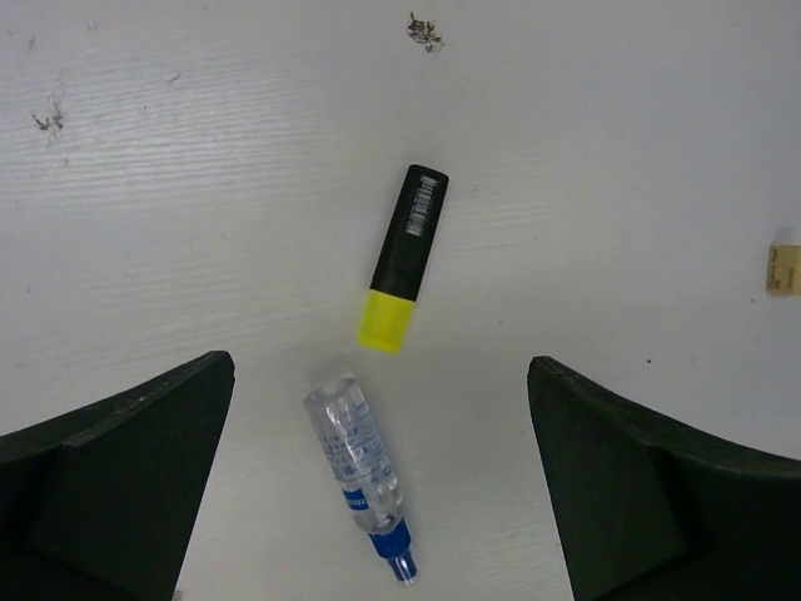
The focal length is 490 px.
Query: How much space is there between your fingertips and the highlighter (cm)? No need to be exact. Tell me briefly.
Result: Estimated at 12 centimetres.
